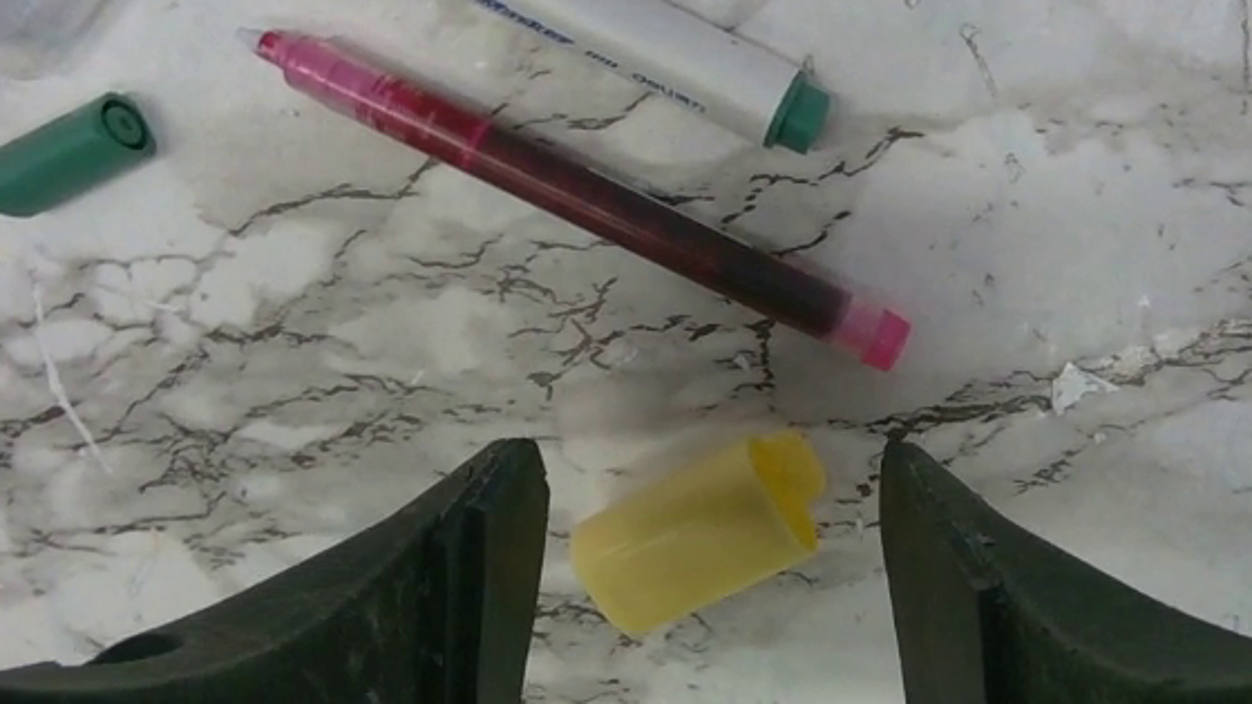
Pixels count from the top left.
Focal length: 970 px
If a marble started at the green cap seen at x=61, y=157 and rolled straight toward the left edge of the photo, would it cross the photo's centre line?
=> No.
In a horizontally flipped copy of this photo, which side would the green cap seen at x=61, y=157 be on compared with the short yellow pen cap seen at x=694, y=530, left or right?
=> Right.
